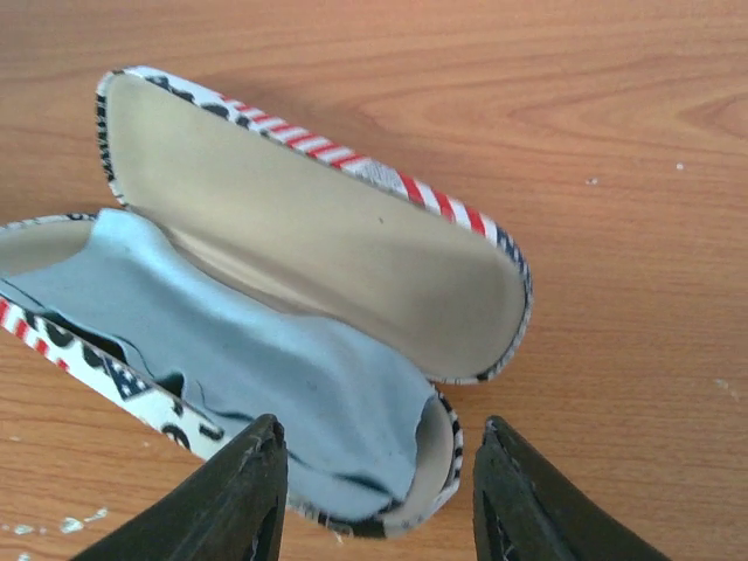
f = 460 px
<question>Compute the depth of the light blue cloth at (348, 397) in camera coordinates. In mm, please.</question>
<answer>The light blue cloth at (348, 397) lies at roughly 126mm from the camera.</answer>
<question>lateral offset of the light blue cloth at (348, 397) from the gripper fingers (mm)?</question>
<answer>To line the gripper up with the light blue cloth at (348, 397), it needs to move 9mm left.</answer>
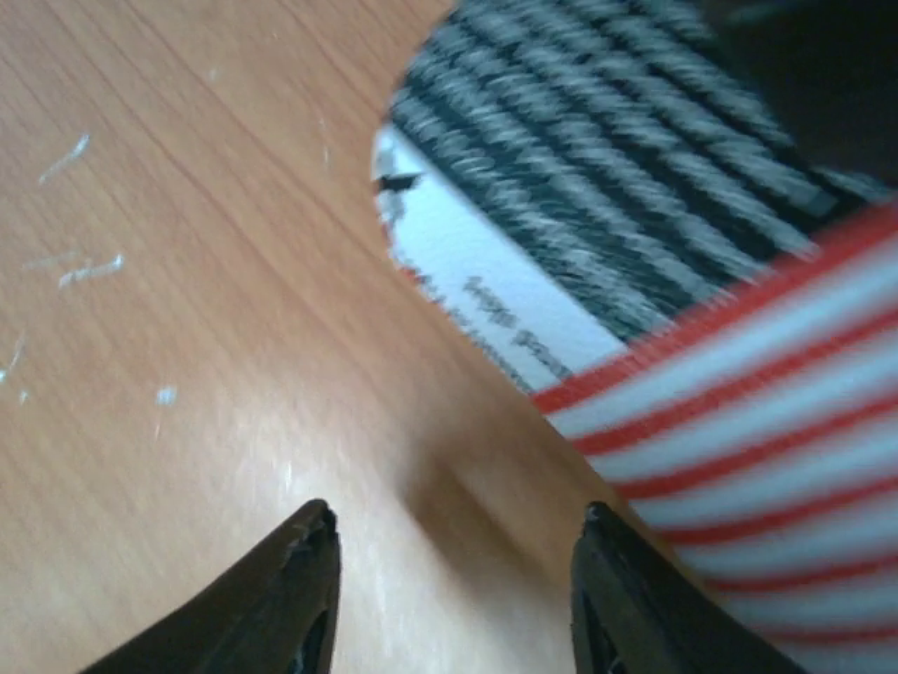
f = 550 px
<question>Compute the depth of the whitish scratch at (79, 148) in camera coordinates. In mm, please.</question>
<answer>The whitish scratch at (79, 148) lies at roughly 136mm from the camera.</answer>
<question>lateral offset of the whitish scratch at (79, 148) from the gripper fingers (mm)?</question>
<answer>To line the gripper up with the whitish scratch at (79, 148), it needs to move 95mm left.</answer>
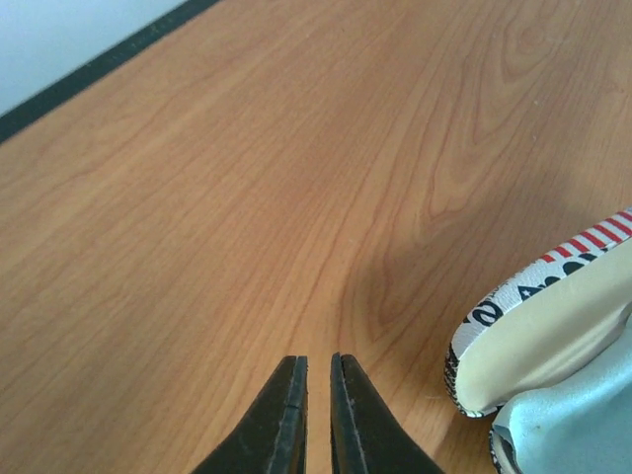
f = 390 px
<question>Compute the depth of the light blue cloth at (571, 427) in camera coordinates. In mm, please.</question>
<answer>The light blue cloth at (571, 427) lies at roughly 151mm from the camera.</answer>
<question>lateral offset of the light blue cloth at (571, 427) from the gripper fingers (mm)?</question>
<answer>To line the gripper up with the light blue cloth at (571, 427), it needs to move 101mm right.</answer>
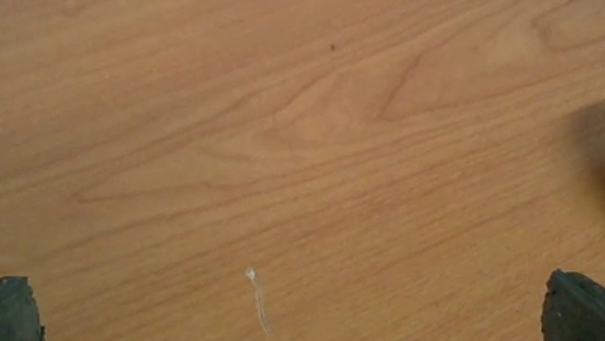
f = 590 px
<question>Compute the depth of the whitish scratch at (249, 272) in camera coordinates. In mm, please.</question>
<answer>The whitish scratch at (249, 272) lies at roughly 225mm from the camera.</answer>
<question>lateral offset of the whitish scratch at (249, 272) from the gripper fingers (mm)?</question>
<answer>To line the gripper up with the whitish scratch at (249, 272), it needs to move 14mm left.</answer>
